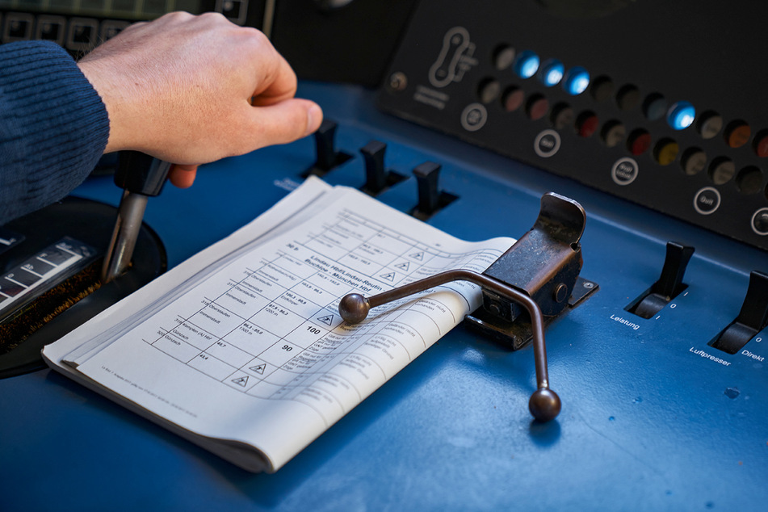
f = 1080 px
Seen from the camera, the black switch lever at <132, 207> lies at a depth of 0.491 m.
Taking depth into account, the spot at <48, 395> and the black switch lever at <132, 207> are 0.101 m apart.
From the toggle switch at <665, 283> to the metal rod at <542, 395> it is 0.109 m.
The distance between the lens and the metal rod at <542, 395> is 0.413 m.
The printed timetable booklet at <275, 323> has a depth from the camera of 0.457 m.
As the crow flies, the printed timetable booklet at <275, 323> to the spot at <175, 428> is 0.069 m.
Out of the spot at <473, 46> and the spot at <48, 395>, the one further from the camera is the spot at <473, 46>.
Of the pair the toggle switch at <665, 283> and the spot at <175, 428>, the one farther out is the toggle switch at <665, 283>.
